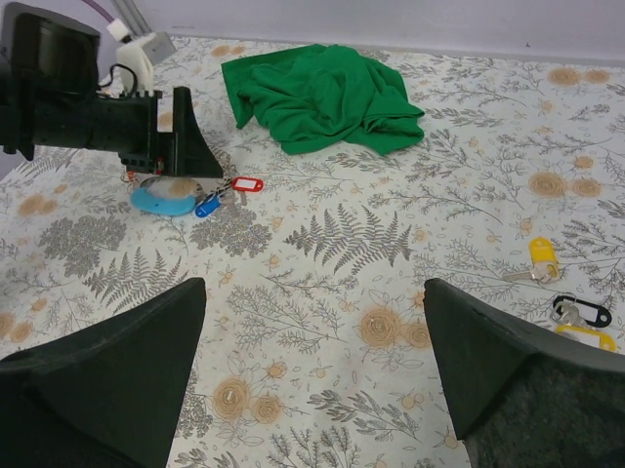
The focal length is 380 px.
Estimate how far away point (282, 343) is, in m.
0.411
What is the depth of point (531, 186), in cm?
44.9
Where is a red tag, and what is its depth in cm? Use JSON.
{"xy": [244, 184], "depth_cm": 54.5}
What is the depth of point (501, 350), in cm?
8.7
